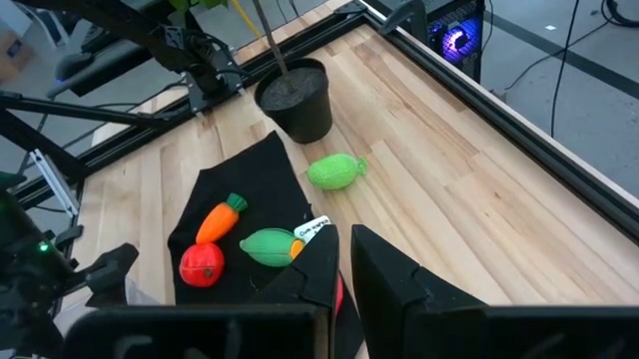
Quick one: is the carrot right or left of the gripper in the frame?
Answer:
Left
Going by the photo, to move the lime-green fruit located at (x=333, y=171) to where the carrot is, would you go right or left?
Answer:
Left
Can you tell if the red fruit located at (x=203, y=257) is to the right of your hand? (yes/no)
Answer:
No
Keeping the red fruit located at (x=203, y=257) where it is, which way must the plant pot located at (x=301, y=114) be moved to reach it, right or left?
Answer:
Left
With this view, which vertical direction should the gripper go to line up with the red fruit located at (x=203, y=257)?
Answer:
Down
Would the fingertips end up beyond the lime-green fruit located at (x=333, y=171) if the gripper moved forward exactly 180 millimeters? (yes/no)
Answer:
No
As seen in the frame, should the plant pot located at (x=301, y=114) be carried up or down to reach the carrot?
Answer:
Down
Direction in the image for moving the plant pot located at (x=301, y=114) to the lime-green fruit located at (x=333, y=171)? Answer up or down.
Answer:
Down
